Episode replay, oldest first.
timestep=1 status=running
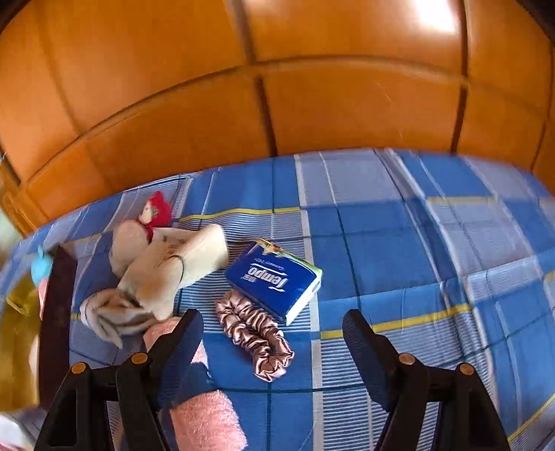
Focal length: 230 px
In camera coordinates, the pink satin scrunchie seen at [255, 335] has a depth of 16.9 cm.
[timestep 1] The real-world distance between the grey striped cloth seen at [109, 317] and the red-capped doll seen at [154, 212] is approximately 15.0 cm.
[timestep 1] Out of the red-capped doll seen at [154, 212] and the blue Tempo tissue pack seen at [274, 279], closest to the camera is the blue Tempo tissue pack.
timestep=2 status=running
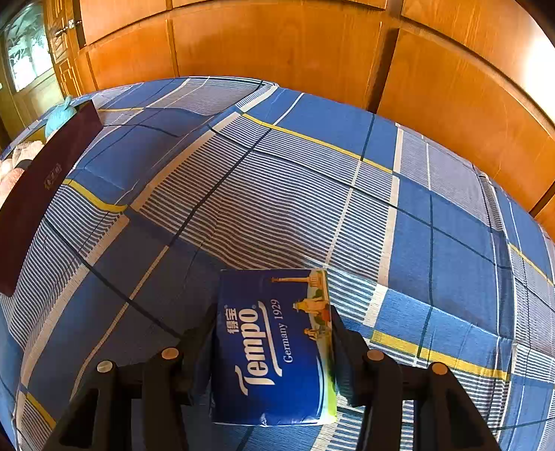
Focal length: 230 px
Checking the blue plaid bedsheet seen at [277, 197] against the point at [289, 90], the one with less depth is the blue plaid bedsheet seen at [277, 197].
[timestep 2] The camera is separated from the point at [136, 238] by 13.6 cm.
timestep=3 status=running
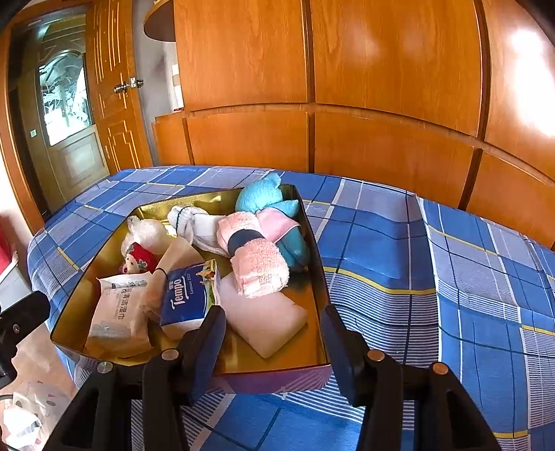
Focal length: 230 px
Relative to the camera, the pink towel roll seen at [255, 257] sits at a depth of 20.6 cm.
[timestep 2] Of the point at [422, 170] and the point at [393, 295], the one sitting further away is the point at [422, 170].
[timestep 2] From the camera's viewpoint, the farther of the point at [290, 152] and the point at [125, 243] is the point at [290, 152].
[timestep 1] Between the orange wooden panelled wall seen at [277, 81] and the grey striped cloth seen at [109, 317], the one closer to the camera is the grey striped cloth.
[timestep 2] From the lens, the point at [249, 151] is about 19.7 cm away.
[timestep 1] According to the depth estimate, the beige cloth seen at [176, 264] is 17.4 cm from the camera.
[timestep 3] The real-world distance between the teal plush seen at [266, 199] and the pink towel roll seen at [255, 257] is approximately 11.8 cm.
